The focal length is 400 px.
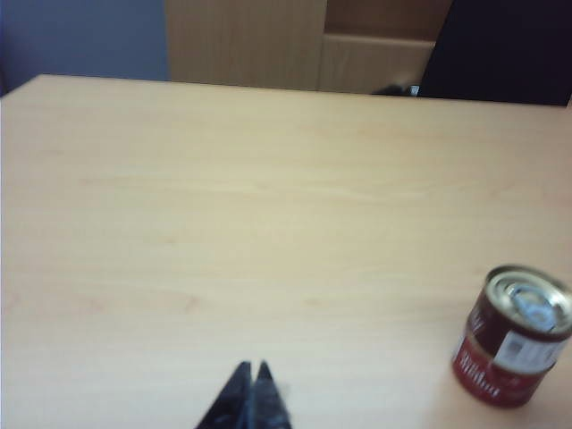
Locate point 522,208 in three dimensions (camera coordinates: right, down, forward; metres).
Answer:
(0.275, -0.008, 0.490)

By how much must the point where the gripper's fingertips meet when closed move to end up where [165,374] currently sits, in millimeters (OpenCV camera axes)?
(-73, 64, 167)

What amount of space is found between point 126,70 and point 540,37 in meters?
1.586

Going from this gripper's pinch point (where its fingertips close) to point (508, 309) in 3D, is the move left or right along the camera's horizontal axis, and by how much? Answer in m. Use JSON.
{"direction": "right", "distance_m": 0.134}

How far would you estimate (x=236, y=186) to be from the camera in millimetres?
487

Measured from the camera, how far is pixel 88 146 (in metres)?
0.554

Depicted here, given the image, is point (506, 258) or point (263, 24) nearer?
point (506, 258)

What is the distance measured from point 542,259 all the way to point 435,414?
230 millimetres

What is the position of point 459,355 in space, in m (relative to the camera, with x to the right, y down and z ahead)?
(0.110, 0.093, 0.271)

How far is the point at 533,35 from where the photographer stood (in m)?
1.199

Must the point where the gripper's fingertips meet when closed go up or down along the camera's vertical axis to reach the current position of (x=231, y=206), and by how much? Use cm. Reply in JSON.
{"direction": "up", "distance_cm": 4.7}

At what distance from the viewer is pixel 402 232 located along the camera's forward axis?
425 millimetres

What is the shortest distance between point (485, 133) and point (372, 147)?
0.798 feet

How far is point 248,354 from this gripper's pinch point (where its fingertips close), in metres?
0.195

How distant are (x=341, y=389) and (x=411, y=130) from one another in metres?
0.546

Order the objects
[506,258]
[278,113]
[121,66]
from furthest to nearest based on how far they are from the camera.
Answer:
1. [121,66]
2. [278,113]
3. [506,258]

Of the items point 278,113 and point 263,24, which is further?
point 263,24

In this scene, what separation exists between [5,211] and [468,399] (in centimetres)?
44.3

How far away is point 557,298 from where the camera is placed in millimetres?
244

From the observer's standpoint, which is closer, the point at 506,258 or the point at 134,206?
the point at 506,258

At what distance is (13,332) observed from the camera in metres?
0.282

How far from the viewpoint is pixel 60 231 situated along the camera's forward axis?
386mm

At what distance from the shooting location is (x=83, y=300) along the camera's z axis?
0.312 meters

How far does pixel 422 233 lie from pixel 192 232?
236 millimetres

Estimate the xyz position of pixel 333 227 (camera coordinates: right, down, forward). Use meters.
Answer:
(0.042, 0.012, 0.424)

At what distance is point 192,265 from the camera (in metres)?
0.355

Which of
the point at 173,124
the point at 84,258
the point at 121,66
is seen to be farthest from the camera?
the point at 121,66
